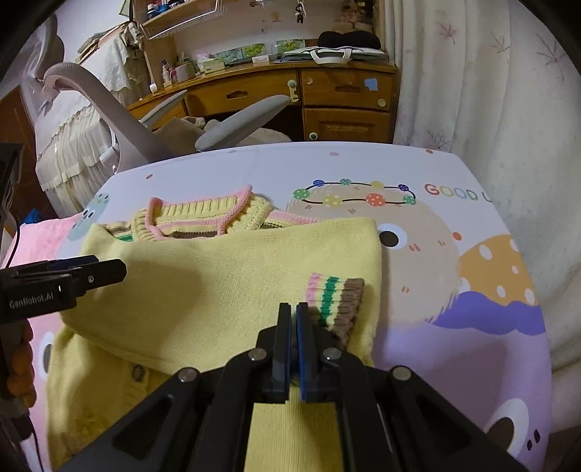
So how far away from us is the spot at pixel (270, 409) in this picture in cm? 10.4 cm
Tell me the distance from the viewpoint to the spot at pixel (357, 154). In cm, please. 28.4 cm
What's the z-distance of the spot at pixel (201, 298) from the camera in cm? 14.9 cm
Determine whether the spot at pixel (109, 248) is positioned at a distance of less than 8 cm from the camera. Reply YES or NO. NO
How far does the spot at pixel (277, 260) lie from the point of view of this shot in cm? 16.5 cm
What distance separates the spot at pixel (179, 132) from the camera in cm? 52.2 cm
